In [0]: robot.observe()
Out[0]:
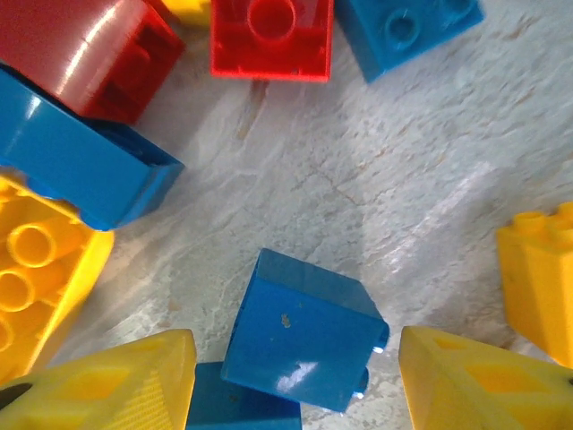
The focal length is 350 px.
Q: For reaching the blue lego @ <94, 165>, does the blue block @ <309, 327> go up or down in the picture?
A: up
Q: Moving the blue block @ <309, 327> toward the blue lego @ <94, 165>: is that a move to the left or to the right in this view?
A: left
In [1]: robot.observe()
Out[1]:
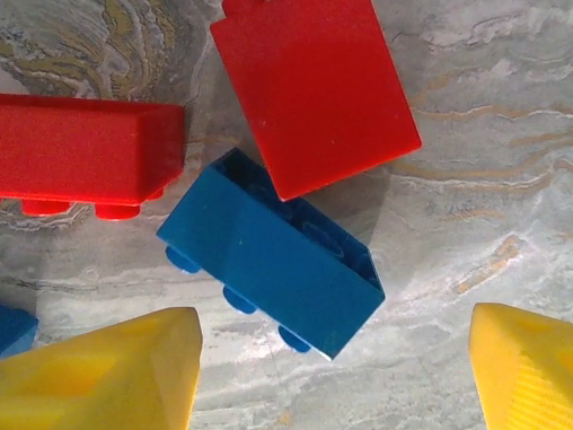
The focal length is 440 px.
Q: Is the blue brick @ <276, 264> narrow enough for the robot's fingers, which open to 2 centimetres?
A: no
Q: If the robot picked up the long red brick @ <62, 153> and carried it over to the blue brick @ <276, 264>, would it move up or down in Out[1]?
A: down
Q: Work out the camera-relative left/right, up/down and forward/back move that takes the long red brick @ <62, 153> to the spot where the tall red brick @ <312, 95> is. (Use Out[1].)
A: 5.0 centimetres right, 1.1 centimetres up, 0.0 centimetres back
